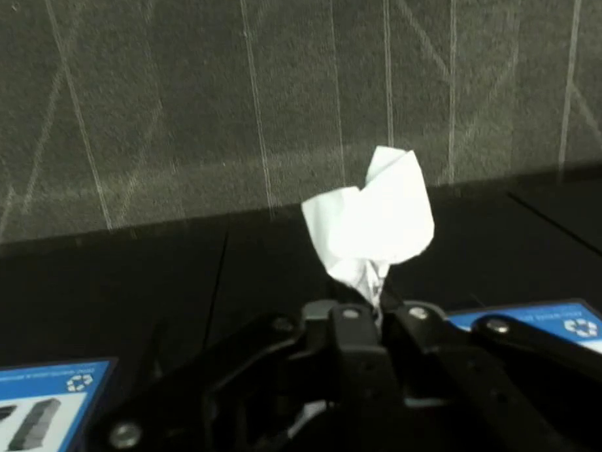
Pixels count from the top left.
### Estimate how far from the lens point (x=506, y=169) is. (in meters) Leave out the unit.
0.922

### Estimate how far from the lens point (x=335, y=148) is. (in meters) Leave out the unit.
0.881

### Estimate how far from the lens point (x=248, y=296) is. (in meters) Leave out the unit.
0.593

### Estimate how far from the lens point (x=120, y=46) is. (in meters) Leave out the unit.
0.788

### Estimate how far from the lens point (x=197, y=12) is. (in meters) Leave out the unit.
0.777

